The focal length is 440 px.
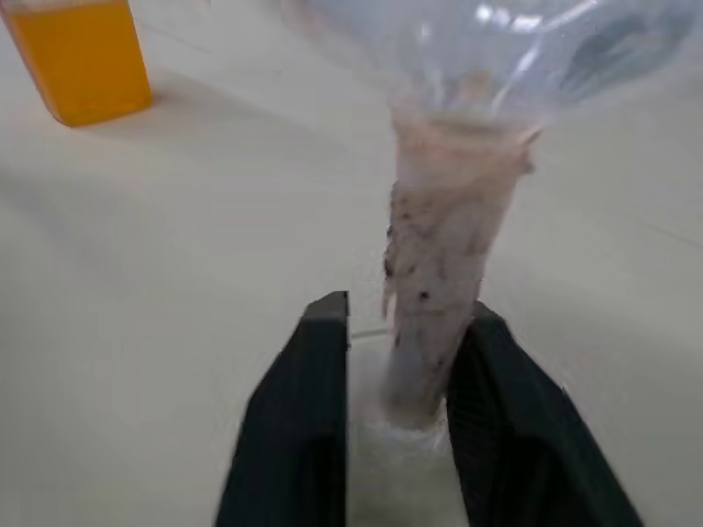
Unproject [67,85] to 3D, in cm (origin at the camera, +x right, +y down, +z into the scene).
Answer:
(-14.8, -9.4, 23.0)

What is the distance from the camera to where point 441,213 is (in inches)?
2.55

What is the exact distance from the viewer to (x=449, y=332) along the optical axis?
0.071 m

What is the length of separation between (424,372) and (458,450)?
1.5 centimetres

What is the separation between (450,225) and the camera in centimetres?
6.5

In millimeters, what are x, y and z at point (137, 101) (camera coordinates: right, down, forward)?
(-122, -94, 254)

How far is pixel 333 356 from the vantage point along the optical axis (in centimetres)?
6.8

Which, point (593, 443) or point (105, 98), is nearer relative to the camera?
point (593, 443)

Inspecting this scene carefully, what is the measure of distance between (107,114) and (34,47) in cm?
4.3

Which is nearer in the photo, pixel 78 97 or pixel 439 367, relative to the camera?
pixel 439 367

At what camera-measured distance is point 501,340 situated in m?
0.070

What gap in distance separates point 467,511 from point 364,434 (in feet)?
0.087

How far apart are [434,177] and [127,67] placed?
9.57 inches

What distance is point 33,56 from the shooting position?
21.7 centimetres

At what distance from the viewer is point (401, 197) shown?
6.6 cm

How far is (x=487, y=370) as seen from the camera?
66mm

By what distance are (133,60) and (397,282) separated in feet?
0.794

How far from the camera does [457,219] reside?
2.56 inches

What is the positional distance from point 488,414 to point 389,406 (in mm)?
28

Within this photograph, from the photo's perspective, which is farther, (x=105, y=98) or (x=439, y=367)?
(x=105, y=98)

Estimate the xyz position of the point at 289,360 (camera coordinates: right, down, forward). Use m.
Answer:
(-0.009, 0.016, 0.069)
